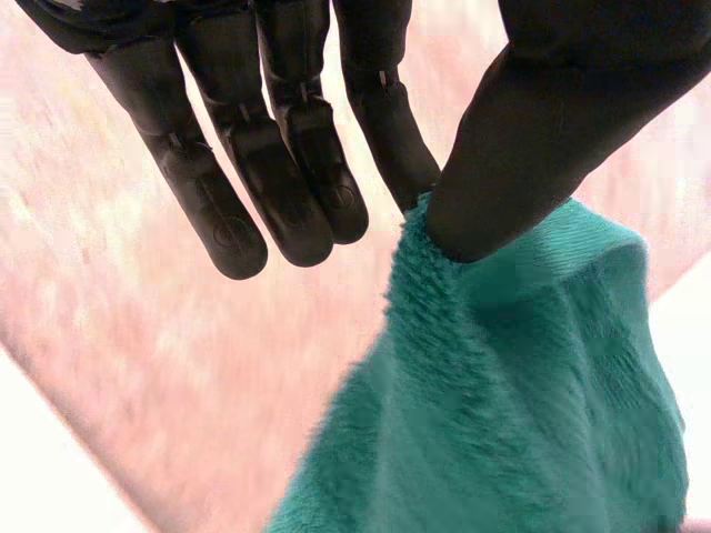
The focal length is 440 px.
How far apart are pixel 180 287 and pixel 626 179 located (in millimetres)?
560

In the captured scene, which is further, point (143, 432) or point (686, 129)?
point (686, 129)

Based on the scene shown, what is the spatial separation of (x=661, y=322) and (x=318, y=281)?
0.42 m

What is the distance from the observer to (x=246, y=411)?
1.607 ft

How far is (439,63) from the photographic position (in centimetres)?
53.4

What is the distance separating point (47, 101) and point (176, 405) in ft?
1.21

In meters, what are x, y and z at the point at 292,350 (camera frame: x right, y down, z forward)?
(-0.073, 0.092, 0.498)

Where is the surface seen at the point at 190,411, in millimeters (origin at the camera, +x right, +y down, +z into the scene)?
(-185, 158, 484)

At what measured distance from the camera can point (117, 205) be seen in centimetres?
48.7

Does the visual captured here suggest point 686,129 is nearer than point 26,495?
No

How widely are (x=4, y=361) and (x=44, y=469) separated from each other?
122 millimetres

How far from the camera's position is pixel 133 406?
47.9 cm

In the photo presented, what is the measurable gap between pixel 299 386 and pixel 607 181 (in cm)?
45.6

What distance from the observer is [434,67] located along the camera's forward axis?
0.53m

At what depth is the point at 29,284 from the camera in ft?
1.55

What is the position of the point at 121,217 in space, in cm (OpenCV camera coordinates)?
(-26.4, -6.0, 48.7)

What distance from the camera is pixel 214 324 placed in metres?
0.49

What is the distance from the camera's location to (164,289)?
0.49 metres

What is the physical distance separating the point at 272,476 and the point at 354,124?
16.46 inches

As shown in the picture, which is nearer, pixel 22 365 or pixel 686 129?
pixel 22 365

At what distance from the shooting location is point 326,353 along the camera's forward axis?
0.50m
